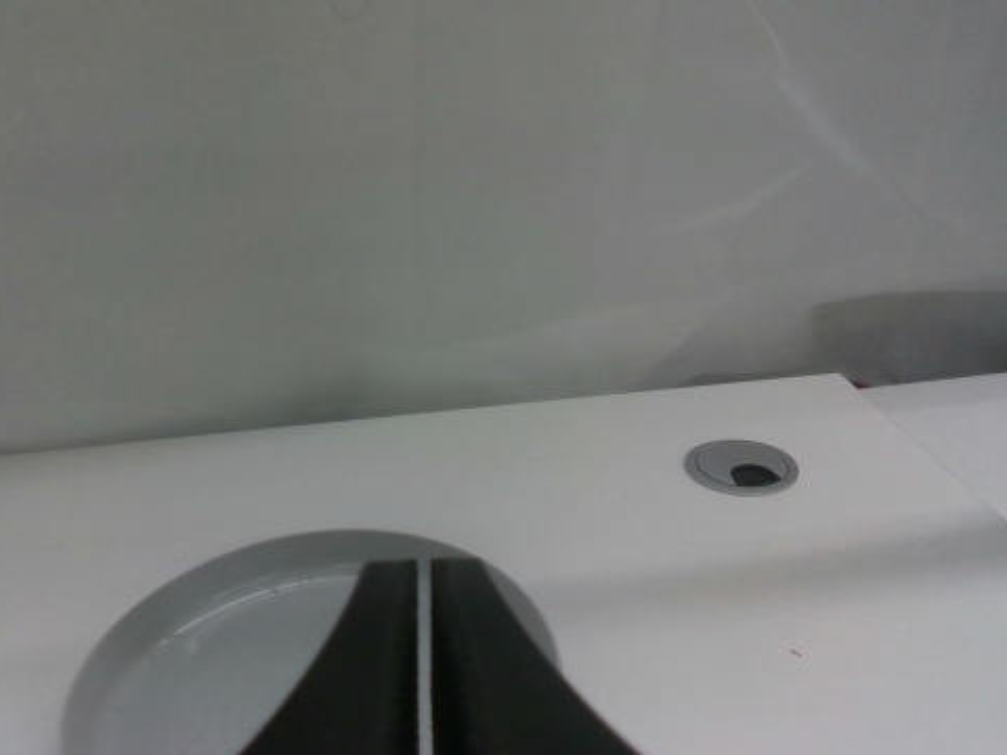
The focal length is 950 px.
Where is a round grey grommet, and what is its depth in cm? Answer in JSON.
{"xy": [743, 468], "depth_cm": 51.7}
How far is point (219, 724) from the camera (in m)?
0.35
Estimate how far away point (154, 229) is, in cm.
56.2
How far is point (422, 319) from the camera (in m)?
0.61
